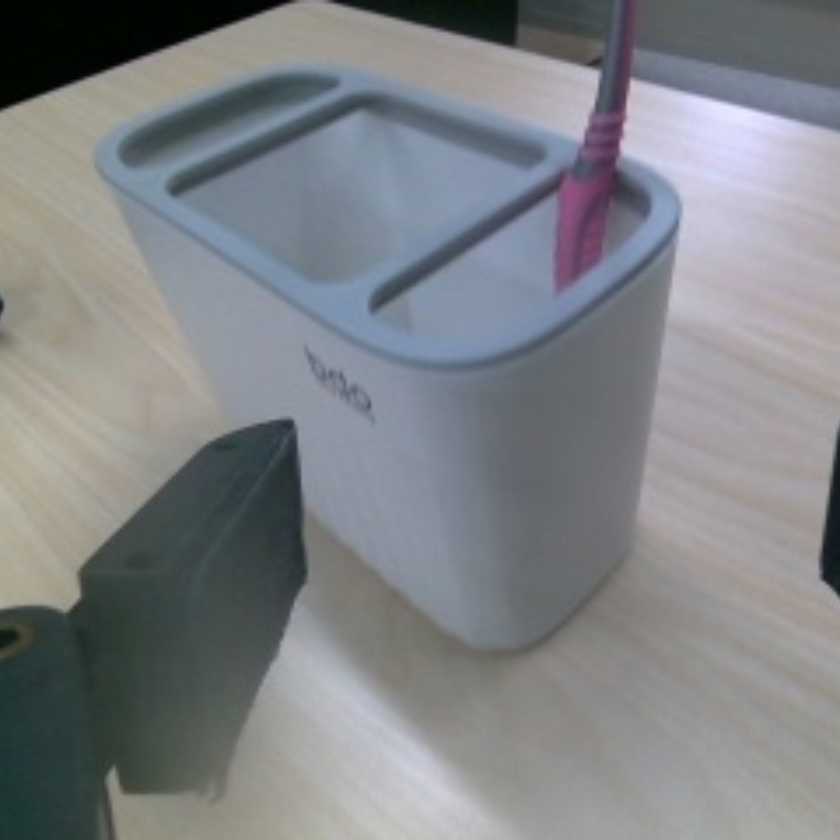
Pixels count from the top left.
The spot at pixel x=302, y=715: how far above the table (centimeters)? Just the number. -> 0.0
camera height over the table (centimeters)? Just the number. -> 19.6
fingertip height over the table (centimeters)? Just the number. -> 11.1
